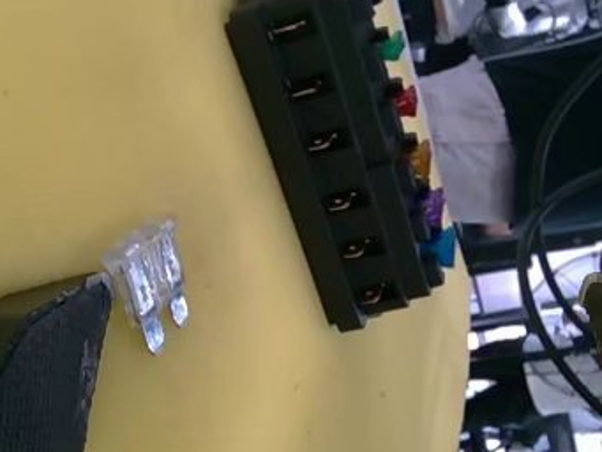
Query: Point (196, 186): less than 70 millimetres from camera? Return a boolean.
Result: false
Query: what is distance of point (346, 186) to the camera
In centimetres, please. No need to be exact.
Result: approximately 19 centimetres
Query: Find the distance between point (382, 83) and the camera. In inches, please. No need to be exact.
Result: approximately 7 inches
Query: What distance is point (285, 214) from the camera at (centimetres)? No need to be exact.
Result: approximately 20 centimetres
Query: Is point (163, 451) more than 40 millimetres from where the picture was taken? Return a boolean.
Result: true
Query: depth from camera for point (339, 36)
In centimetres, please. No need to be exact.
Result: approximately 17 centimetres
